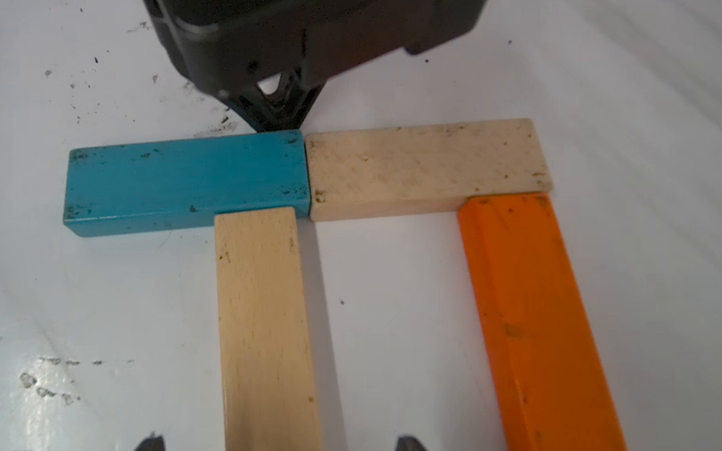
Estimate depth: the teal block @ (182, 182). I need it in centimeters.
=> 13.8 centimeters.
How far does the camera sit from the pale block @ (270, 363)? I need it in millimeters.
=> 123 millimeters.
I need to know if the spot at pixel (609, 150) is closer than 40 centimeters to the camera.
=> Yep.
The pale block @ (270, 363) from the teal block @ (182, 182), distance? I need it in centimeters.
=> 6.8 centimeters.
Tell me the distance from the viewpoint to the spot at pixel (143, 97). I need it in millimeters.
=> 163 millimeters.
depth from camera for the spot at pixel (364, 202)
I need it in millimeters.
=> 149 millimeters.
